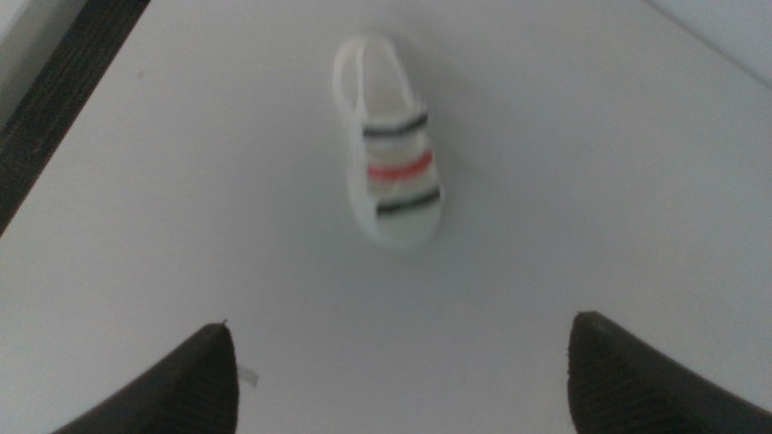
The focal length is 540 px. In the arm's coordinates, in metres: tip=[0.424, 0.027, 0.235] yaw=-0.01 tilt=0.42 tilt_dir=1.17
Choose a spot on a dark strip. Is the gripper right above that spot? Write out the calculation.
Dark strip: pixel (60, 83)
Going straight down, the gripper lands at: (337, 269)
Error right in the picture ≈ -0.157 m
Error up in the picture ≈ 0.118 m
Picture right, in the arm's axes = (cos(yaw), sin(yaw)) = (cos(-0.01), sin(-0.01)) = (1.000, -0.010)
Picture up, in the arm's axes = (-sin(yaw), cos(yaw)) = (0.010, 1.000)
Move = error right × picture right + error up × picture up = -0.157 × (1.000, -0.010) + 0.118 × (0.010, 1.000) = (-0.156, 0.120) m
New position = tip + move = (0.424, 0.027) + (-0.156, 0.120) = (0.268, 0.147) m
Length of the move = √((-0.156)² + 0.120²) = 0.197 m
Lined up (within 0.02 m)? 0.197 ≥ 0.02, so no
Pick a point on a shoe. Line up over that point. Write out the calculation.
Shoe: pixel (389, 144)
Going straight down, the gripper lands at: (337, 269)
Error right in the picture ≈ 0.034 m
Error up in the picture ≈ 0.076 m
Picture right, in the arm's axes = (cos(yaw), sin(yaw)) = (cos(-0.01), sin(-0.01)) = (1.000, -0.010)
Picture up, in the arm's axes = (-sin(yaw), cos(yaw)) = (0.010, 1.000)
Move = error right × picture right + error up × picture up = 0.034 × (1.000, -0.010) + 0.076 × (0.010, 1.000) = (0.035, 0.076) m
New position = tip + move = (0.424, 0.027) + (0.035, 0.076) = (0.459, 0.103) m
Length of the move = √(0.035² + 0.076²) = 0.084 m
Already lined up (within 0.02 m)? 0.084 ≥ 0.02, so no
